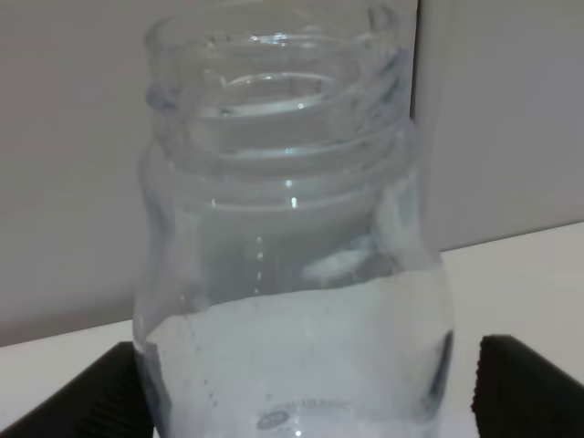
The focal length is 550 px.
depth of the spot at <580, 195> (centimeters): 31.9
